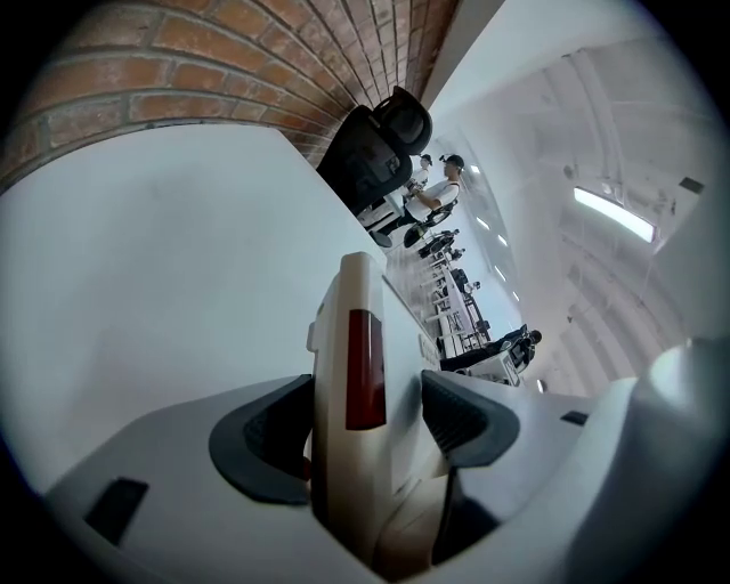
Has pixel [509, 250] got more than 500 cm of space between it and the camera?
Nope.
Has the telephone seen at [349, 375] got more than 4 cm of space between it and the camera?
Yep.
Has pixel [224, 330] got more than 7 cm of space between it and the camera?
Yep.
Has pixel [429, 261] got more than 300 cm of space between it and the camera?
Yep.
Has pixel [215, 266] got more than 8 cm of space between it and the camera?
Yep.
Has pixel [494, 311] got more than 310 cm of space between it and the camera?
Yep.
